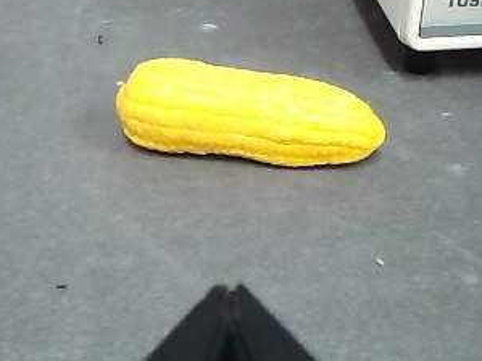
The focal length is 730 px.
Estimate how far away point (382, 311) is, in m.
0.283
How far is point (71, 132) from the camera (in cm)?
39.9
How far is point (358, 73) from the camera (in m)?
0.448
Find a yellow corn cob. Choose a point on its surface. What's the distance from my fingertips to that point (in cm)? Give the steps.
Where the fingertips would meet: at (234, 338), depth ≈ 12.3 cm
Yellow corn cob: at (178, 105), depth ≈ 35.5 cm
Ahead = object depth - fingertip depth = 35.5 - 12.3 = 23.2 cm
Right of the fingertips ≈ -2.5 cm
Down from the fingertips ≈ -5.7 cm
Total distance = √(ahead² + right² + down²) = √(23.2² + (-2.5)² + (-5.7)²) = 24.0 cm
